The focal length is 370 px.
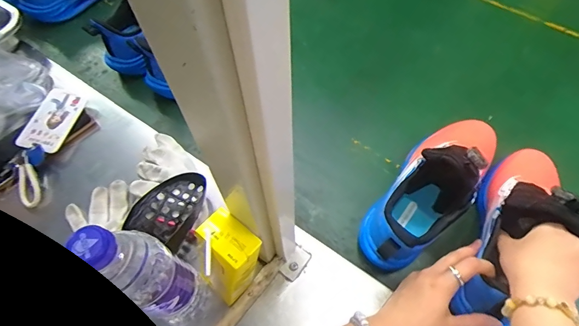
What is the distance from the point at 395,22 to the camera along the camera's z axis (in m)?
0.72

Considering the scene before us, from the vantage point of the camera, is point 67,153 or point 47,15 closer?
point 67,153

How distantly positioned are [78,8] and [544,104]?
91.6cm

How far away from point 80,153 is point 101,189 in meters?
0.10

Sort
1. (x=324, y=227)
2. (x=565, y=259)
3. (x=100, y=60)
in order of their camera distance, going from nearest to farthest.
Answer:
1. (x=565, y=259)
2. (x=324, y=227)
3. (x=100, y=60)

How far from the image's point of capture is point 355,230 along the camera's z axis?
0.53 meters

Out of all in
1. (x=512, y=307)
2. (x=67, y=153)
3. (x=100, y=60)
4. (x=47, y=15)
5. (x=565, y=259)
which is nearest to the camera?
(x=512, y=307)

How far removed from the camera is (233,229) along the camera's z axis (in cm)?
36.4

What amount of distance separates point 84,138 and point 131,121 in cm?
8.2

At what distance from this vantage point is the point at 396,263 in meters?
0.47

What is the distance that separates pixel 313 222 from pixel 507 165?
0.918ft

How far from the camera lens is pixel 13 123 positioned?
0.59m

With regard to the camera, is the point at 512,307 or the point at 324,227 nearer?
the point at 512,307

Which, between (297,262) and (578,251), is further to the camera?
(297,262)

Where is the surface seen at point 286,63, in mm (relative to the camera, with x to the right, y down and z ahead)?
(-2, -47, 176)

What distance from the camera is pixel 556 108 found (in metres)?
0.64

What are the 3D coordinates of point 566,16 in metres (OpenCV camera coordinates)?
(0.620, -0.328, 0.832)

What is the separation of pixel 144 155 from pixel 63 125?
162 mm

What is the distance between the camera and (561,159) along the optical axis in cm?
57.9

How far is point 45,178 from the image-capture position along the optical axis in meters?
0.56

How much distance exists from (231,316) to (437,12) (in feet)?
2.17

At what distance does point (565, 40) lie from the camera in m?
0.70

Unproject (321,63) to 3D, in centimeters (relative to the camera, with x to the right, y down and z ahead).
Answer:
(6.5, -20.0, 74.5)
